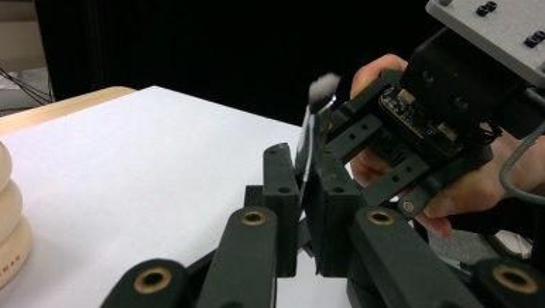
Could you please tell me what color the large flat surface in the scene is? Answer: The large flat surface is white.
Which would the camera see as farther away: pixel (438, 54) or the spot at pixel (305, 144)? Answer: Pixel (438, 54)
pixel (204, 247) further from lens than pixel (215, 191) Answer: No
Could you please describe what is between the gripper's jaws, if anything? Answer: A thin, shiny object with a pale grayish tip is between the jaws.
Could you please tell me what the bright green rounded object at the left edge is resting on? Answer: The rounded object at the left edge is actually cream-colored rather than bright green, and it appears to rest on the white surface.
